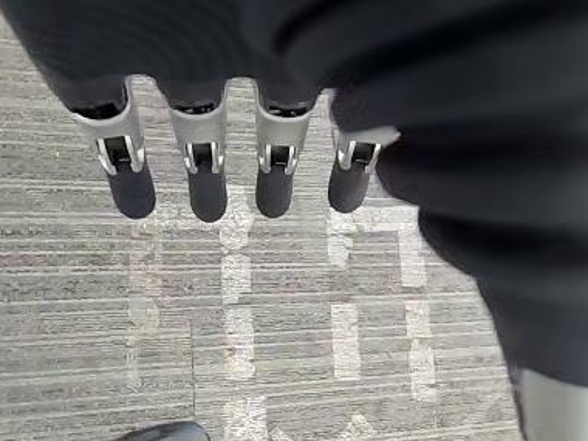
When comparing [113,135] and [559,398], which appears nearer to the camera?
[559,398]

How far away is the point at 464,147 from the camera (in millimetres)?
62

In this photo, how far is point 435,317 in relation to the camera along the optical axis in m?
0.626

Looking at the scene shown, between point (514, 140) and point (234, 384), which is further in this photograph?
point (234, 384)

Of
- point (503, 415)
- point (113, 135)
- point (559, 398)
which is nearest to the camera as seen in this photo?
point (559, 398)

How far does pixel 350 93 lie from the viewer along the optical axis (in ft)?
0.227

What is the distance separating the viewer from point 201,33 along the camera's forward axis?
7.5 cm

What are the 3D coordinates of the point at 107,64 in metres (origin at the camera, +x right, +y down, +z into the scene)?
(-0.031, -0.026, 0.081)

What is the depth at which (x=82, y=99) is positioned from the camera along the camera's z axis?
9.6 centimetres

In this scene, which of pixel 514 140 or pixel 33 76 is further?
pixel 33 76

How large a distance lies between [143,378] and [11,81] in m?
0.377

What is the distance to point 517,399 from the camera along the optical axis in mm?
72

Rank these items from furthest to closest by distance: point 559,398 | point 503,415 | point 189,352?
1. point 503,415
2. point 189,352
3. point 559,398

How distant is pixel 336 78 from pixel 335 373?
1.798 feet

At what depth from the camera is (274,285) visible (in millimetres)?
579

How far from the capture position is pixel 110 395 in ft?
1.652

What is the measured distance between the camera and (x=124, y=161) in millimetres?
139

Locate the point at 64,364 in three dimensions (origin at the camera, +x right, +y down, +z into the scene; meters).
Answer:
(-0.254, 0.158, 0.498)

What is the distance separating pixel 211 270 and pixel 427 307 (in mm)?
293

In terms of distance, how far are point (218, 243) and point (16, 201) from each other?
0.231 meters

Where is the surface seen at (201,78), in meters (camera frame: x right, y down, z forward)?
(-0.017, -0.025, 0.086)

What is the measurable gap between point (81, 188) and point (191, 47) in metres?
0.520

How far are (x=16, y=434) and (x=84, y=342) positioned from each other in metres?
0.113
